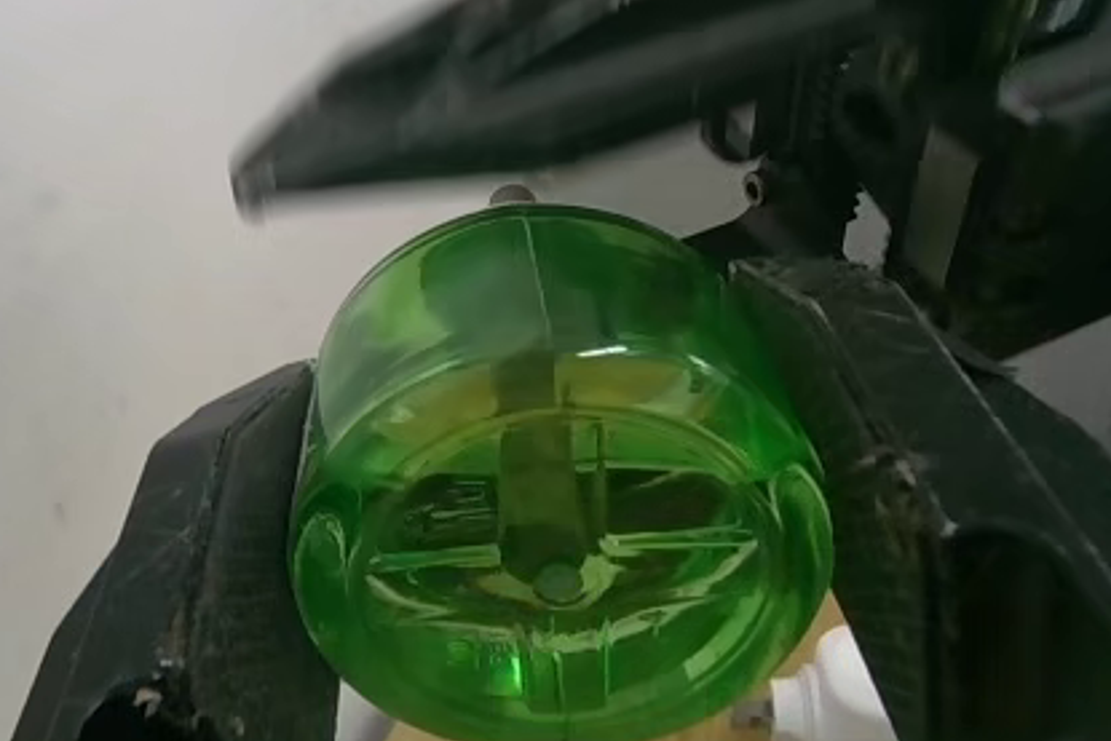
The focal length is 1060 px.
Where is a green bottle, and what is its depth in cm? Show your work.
Location: (563, 544)
Edge pixels: (301, 477), (817, 477)
Apparent size = 817 - 301 = 516 px
Real size ~ 4.0 cm
Depth = focal length * real size / apparent size = 1060 * 4.0 / 516 = 8.2 cm
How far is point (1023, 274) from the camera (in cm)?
11.2
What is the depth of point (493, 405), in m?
0.080
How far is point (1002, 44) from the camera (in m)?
0.106
